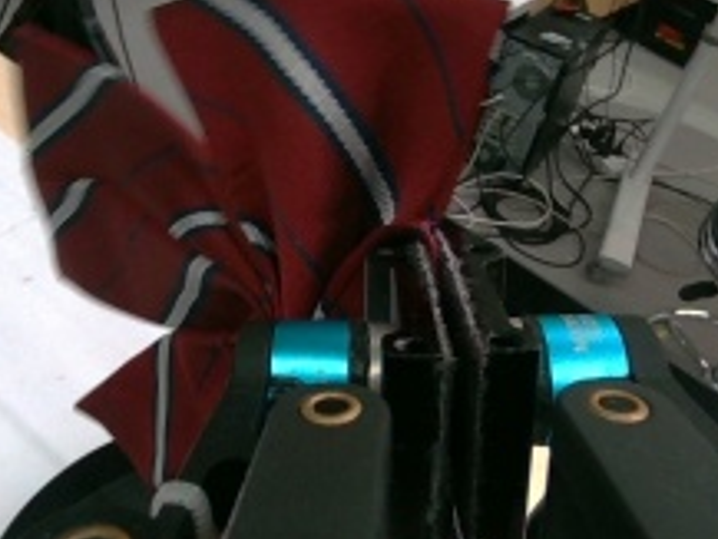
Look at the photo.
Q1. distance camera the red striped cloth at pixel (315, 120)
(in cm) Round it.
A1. 11

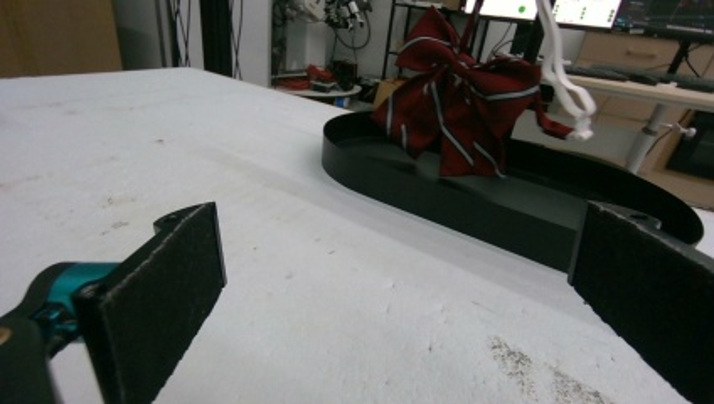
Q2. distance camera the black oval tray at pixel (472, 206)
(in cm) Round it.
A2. 24

